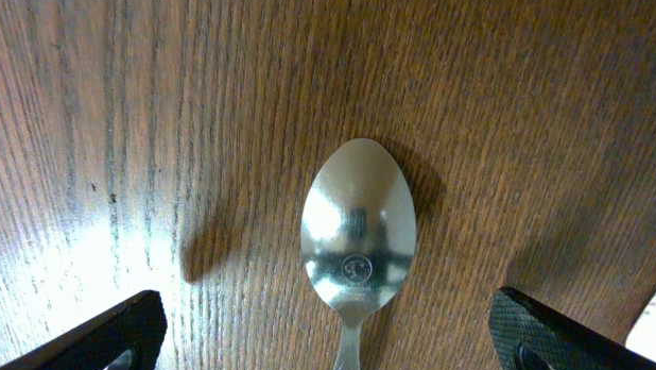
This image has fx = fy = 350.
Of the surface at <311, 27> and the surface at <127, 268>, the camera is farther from the surface at <127, 268>.
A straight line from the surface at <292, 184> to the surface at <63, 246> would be 7 cm long.
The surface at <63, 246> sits 10 cm from the camera.
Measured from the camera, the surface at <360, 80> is 8 cm away.
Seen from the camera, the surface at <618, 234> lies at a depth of 9 cm.
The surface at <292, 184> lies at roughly 9 cm from the camera.
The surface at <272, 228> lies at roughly 10 cm from the camera.
